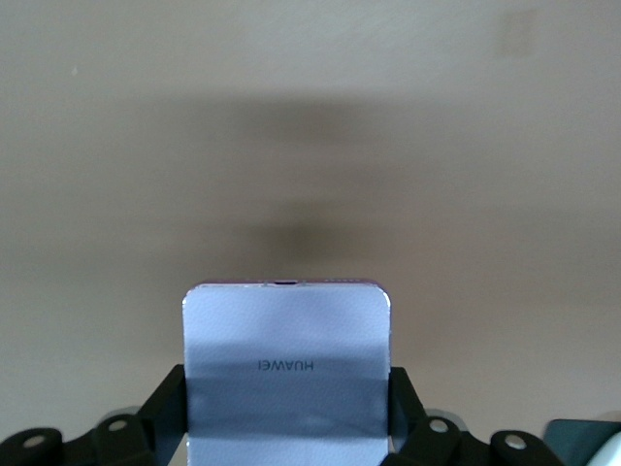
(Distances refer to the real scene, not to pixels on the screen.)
A straight line from the spot at (395, 142) to the spot at (61, 354) would be 40.3 centimetres long.
The vector from the spot at (302, 152) to the spot at (138, 49) has a length of 13.9 centimetres.
The spot at (138, 49) appears at a camera distance of 26.9 centimetres.
A straight line from the spot at (473, 308) to the spot at (158, 102) would be 32.7 centimetres long.
In camera coordinates, the spot at (302, 152) has a depth of 29.8 centimetres.
In this image, the depth of the spot at (61, 354) is roughly 39.9 centimetres.
